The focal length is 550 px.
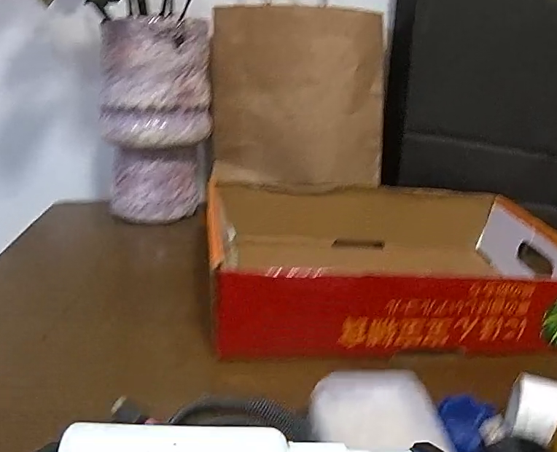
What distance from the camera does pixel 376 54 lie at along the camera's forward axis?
62.8 centimetres

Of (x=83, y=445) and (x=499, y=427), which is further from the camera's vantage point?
(x=499, y=427)

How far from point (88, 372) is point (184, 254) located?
21.5 centimetres

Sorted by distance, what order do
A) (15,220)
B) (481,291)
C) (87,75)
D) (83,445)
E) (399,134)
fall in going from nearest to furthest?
(83,445)
(481,291)
(399,134)
(87,75)
(15,220)

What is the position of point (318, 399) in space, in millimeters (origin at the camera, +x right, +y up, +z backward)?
(22, -91, -277)

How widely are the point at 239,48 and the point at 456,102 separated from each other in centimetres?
25.8

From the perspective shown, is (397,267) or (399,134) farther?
(399,134)

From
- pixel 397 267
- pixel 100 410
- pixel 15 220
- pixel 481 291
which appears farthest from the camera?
pixel 15 220

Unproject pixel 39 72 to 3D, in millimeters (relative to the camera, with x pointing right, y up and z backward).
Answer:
(-316, 218, -671)

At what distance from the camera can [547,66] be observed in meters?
0.57

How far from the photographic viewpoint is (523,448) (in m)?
0.25

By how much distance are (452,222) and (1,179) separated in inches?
23.91

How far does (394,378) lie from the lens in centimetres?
29.1

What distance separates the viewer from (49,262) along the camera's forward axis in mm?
506

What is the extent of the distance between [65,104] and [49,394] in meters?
0.48

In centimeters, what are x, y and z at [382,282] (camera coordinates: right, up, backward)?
(6.9, -3.6, -35.7)

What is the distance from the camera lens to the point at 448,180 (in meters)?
0.61

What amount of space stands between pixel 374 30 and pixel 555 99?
0.23m

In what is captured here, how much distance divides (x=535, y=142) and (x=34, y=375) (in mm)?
580

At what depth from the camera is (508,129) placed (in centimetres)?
59.6

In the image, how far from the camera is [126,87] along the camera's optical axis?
1.846 ft

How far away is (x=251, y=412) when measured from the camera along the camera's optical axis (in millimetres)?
303

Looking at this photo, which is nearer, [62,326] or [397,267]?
[62,326]
